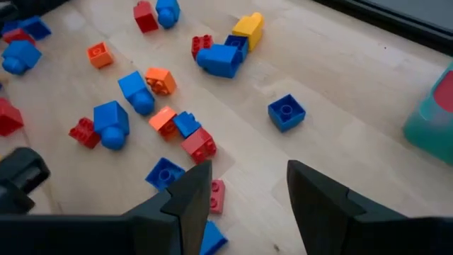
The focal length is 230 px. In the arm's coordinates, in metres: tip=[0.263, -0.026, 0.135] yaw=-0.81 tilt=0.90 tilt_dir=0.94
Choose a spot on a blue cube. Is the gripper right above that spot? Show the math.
Blue cube: at (285, 110)
Going straight down, the gripper lands at: (267, 216)
Offset right in the picture ≈ 0.031 m
Offset up in the picture ≈ 0.118 m
Picture right, in the arm's axes = (cos(yaw), sin(yaw)) = (cos(-0.81), sin(-0.81)) = (0.689, -0.724)
Picture up, in the arm's axes = (-sin(yaw), cos(yaw)) = (0.724, 0.689)
Move = offset right × picture right + offset up × picture up = 0.031 × (0.689, -0.724) + 0.118 × (0.724, 0.689) = (0.107, 0.059) m
Goal = tip + move = (0.263, -0.026) + (0.107, 0.059) = (0.370, 0.033) m
Distance to move = √(0.107² + 0.059²) = 0.122 m
Lined up (within 0.02 m)? 0.122 ≥ 0.02, so no
